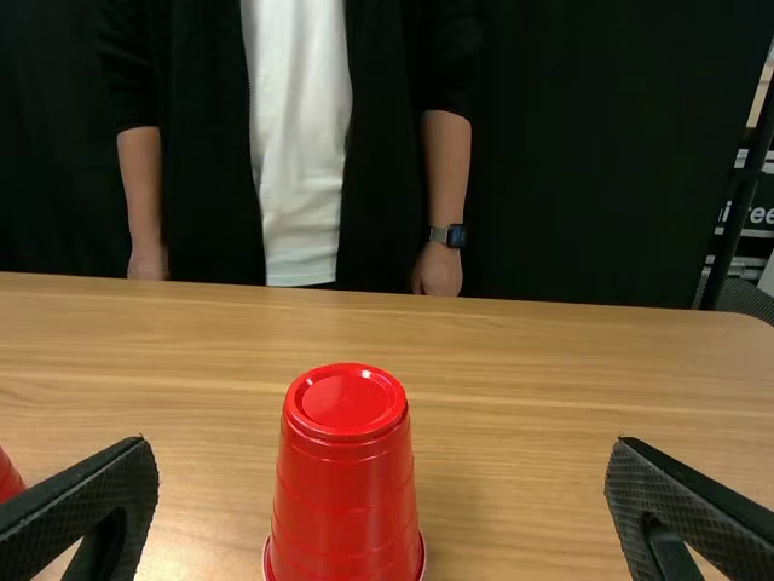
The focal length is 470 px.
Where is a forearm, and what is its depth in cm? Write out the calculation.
Location: (140, 142)
Edge pixels: (139, 127), (139, 246)
Size in the image = 246 - 127 = 119 px
True size ≈ 17.0 cm
Depth = focal length * true size / size in the image = 470 * 17.0 / 119 = 67.1 cm
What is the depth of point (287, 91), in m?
0.615
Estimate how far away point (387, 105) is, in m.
0.623
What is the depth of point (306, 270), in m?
0.707
